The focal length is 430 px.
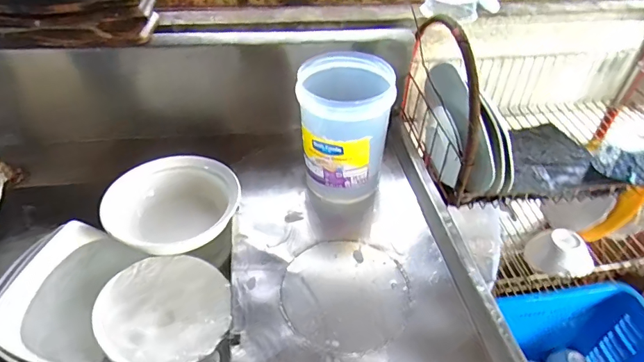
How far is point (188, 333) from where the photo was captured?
2.068 feet

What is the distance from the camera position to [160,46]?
78.8 cm

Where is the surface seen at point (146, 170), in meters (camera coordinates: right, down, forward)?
(-0.321, -0.019, 0.785)

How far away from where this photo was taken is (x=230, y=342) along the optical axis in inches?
23.80

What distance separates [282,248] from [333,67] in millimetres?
312

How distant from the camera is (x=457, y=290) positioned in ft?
2.17

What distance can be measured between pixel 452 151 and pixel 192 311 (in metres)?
0.49

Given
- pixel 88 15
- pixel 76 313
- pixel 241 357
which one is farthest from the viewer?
pixel 88 15

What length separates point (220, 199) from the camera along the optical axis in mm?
803

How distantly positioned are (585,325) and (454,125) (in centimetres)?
76.5

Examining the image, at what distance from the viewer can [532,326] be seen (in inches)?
48.90

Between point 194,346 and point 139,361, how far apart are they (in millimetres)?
72

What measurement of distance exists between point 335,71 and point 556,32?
0.56m

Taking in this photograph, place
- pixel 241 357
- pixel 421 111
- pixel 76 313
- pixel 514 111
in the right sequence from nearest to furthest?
1. pixel 241 357
2. pixel 76 313
3. pixel 421 111
4. pixel 514 111

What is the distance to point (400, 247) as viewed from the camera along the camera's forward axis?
2.396ft

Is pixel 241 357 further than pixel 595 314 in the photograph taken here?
No

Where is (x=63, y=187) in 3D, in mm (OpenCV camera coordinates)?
(-514, 12, 856)

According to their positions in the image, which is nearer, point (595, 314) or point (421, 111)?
point (421, 111)

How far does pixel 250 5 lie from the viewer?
892mm

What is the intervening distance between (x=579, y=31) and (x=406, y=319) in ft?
2.49

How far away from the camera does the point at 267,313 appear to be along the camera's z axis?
0.63 meters

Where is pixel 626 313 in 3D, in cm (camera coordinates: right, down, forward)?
(71.0, 30.7, 102.1)

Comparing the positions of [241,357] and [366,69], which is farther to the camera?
[366,69]
